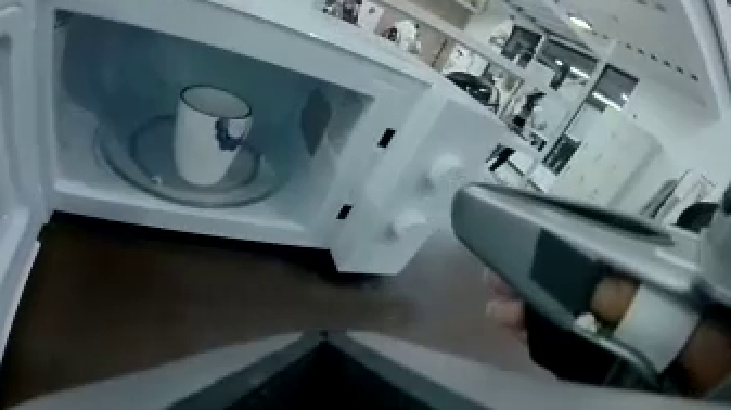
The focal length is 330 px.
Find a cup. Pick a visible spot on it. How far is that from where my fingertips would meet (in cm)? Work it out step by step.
Where the fingertips would meet: pixel (347, 329), depth ≈ 11.0 cm
Cup: pixel (213, 120), depth ≈ 29.1 cm
Forward = object depth - fingertip depth = 29.1 - 11.0 = 18.1 cm
Right of the fingertips ≈ -11.1 cm
Down from the fingertips ≈ -10.7 cm
Distance = √(forward² + right² + down²) = √(18.1² + (-11.1)² + (-10.7)²) = 23.8 cm
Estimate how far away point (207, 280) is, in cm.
30.5
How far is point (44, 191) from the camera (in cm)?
24.4
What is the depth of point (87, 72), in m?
0.349
